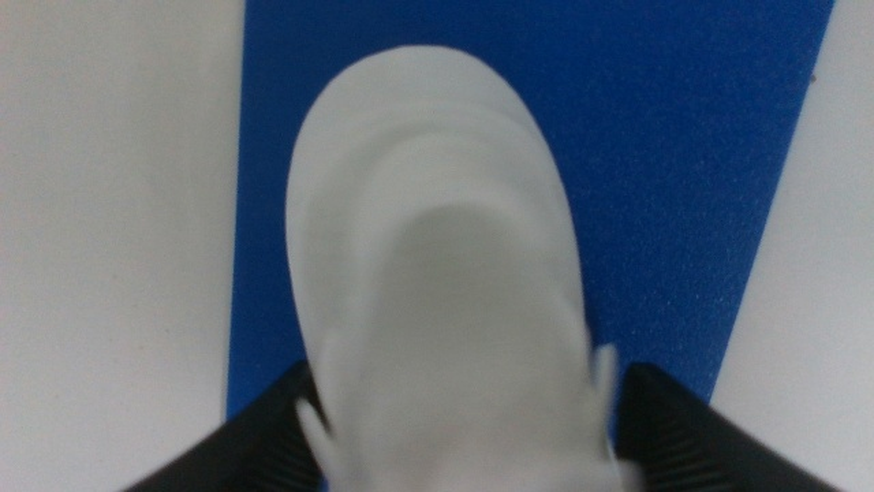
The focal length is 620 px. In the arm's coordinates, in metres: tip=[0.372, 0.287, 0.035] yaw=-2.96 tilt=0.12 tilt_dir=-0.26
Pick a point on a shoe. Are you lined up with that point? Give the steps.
Shoe: pixel (437, 275)
Where the gripper would land: (472, 402)
Offset right in the picture ≈ -0.008 m
Offset up in the picture ≈ 0.023 m
Picture right, in the arm's axes = (cos(yaw), sin(yaw)) = (cos(-2.96), sin(-2.96)) = (-0.984, -0.181)
Picture up, in the arm's axes = (-sin(yaw), cos(yaw)) = (0.181, -0.984)
Move = offset right × picture right + offset up × picture up = -0.008 × (-0.984, -0.181) + 0.023 × (0.181, -0.984) = (0.012, -0.021) m
Goal = tip + move = (0.372, 0.287) + (0.012, -0.021) = (0.384, 0.266) m
Distance to move = √(0.012² + (-0.021)²) = 0.024 m
Lined up (within 0.02 m)? 0.024 ≥ 0.02, so no
